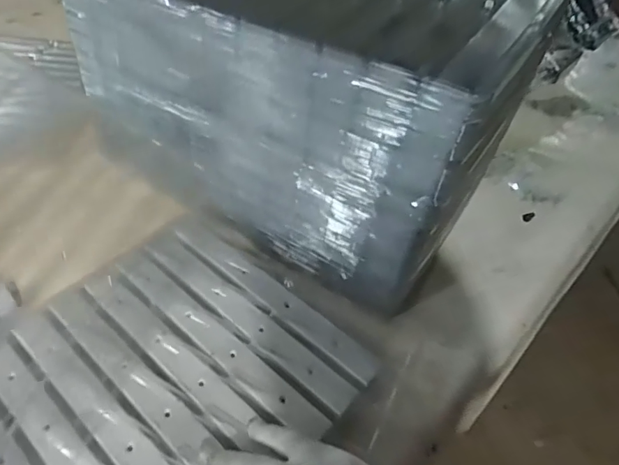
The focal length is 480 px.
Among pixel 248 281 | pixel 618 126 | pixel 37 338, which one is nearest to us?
pixel 37 338

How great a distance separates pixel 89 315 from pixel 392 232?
0.291m

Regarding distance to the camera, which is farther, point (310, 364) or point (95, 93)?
point (95, 93)

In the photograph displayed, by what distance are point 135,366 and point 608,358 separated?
1.203 metres

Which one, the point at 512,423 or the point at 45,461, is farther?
the point at 512,423

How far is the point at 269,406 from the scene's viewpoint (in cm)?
40.7

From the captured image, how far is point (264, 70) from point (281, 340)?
0.803 ft

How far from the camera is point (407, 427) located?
426 mm

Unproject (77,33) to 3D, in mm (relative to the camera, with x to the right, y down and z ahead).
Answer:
(-253, -217, 484)

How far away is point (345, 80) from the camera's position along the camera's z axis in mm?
378

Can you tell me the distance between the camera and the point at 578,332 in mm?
1295

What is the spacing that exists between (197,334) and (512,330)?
12.65 inches

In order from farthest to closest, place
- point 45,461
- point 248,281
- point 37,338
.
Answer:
point 248,281, point 37,338, point 45,461

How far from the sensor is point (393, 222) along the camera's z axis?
0.433 metres

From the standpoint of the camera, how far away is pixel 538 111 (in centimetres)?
80.4

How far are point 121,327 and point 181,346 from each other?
0.197 feet

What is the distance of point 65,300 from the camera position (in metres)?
0.442

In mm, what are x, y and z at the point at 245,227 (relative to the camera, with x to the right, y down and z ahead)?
(-74, -6, 535)

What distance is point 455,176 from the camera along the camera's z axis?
38.5 cm

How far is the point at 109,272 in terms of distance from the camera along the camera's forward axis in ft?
1.528

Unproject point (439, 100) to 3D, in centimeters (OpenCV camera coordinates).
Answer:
(8.4, -9.1, 34.9)

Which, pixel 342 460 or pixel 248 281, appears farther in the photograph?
pixel 248 281

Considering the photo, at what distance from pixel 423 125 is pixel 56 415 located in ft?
1.209
